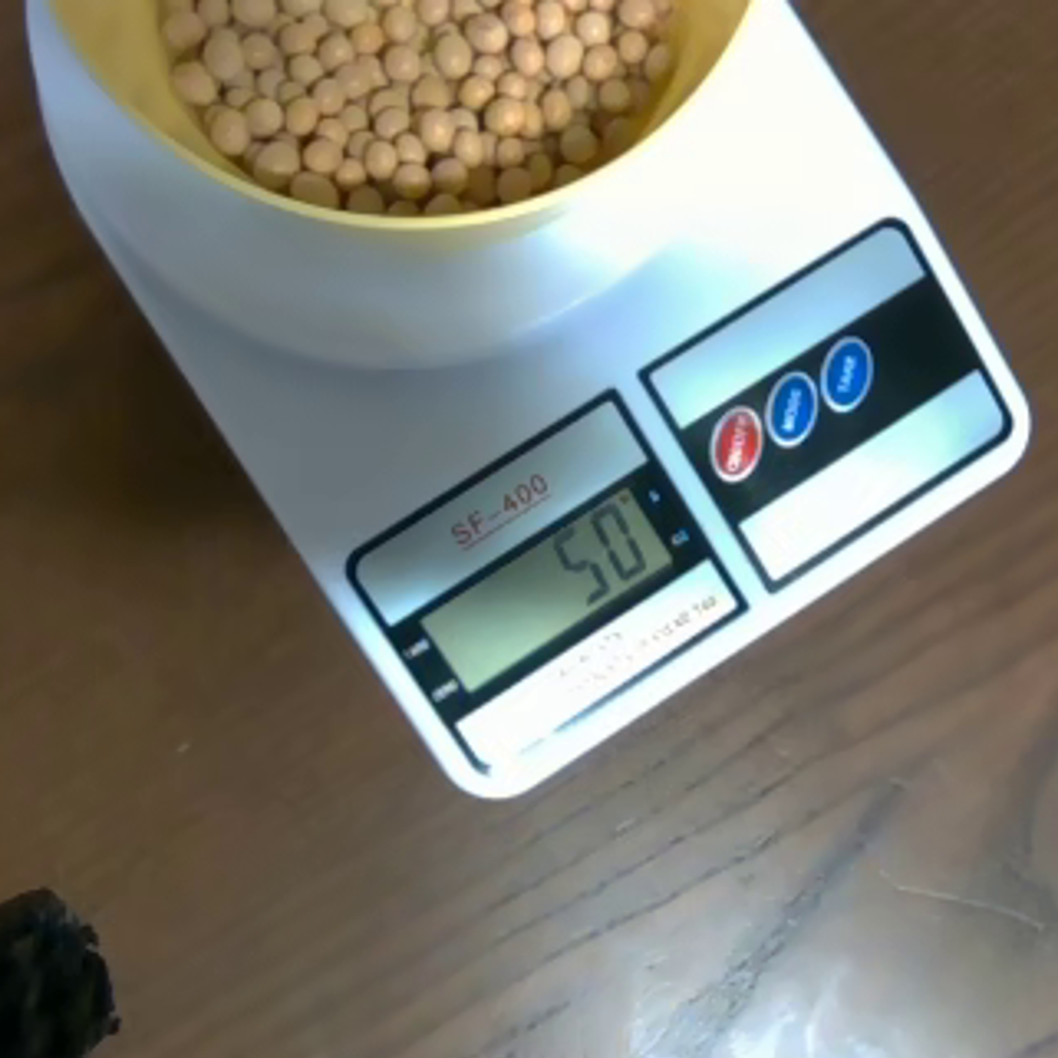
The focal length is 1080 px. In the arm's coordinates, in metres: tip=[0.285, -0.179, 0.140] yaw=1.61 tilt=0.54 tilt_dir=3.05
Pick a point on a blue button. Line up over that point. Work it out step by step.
Blue button: at (848, 364)
Going straight down, the gripper lands at: (542, 794)
Error right in the picture ≈ 0.064 m
Error up in the picture ≈ 0.094 m
Picture right, in the arm's axes = (cos(yaw), sin(yaw)) = (cos(1.61), sin(1.61)) = (-0.039, 0.999)
Picture up, in the arm's axes = (-sin(yaw), cos(yaw)) = (-0.999, -0.039)
Move = error right × picture right + error up × picture up = 0.064 × (-0.039, 0.999) + 0.094 × (-0.999, -0.039) = (-0.096, 0.060) m
Goal = tip + move = (0.285, -0.179) + (-0.096, 0.060) = (0.189, -0.119) m
Length of the move = √((-0.096)² + 0.060²) = 0.113 m
Lined up before the move (within 0.02 m)? 0.113 ≥ 0.02, so no
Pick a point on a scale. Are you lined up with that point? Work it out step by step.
Scale: at (571, 509)
Going straight down, the gripper lands at: (542, 794)
Error right in the picture ≈ 0.004 m
Error up in the picture ≈ 0.061 m
Picture right, in the arm's axes = (cos(yaw), sin(yaw)) = (cos(1.61), sin(1.61)) = (-0.039, 0.999)
Picture up, in the arm's axes = (-sin(yaw), cos(yaw)) = (-0.999, -0.039)
Move = error right × picture right + error up × picture up = 0.004 × (-0.039, 0.999) + 0.061 × (-0.999, -0.039) = (-0.061, 0.002) m
Goal = tip + move = (0.285, -0.179) + (-0.061, 0.002) = (0.224, -0.177) m
Length of the move = √((-0.061)² + 0.002²) = 0.061 m
Lined up (within 0.02 m)? 0.061 ≥ 0.02, so no
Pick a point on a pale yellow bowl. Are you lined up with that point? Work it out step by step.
Pale yellow bowl: at (133, 84)
Going straight down, the gripper lands at: (542, 794)
Error right in the picture ≈ -0.067 m
Error up in the picture ≈ 0.119 m
Picture right, in the arm's axes = (cos(yaw), sin(yaw)) = (cos(1.61), sin(1.61)) = (-0.039, 0.999)
Picture up, in the arm's axes = (-sin(yaw), cos(yaw)) = (-0.999, -0.039)
Move = error right × picture right + error up × picture up = -0.067 × (-0.039, 0.999) + 0.119 × (-0.999, -0.039) = (-0.116, -0.072) m
Goal = tip + move = (0.285, -0.179) + (-0.116, -0.072) = (0.169, -0.251) m
Length of the move = √((-0.116)² + (-0.072)²) = 0.137 m
Lined up (within 0.02 m)? 0.137 ≥ 0.02, so no
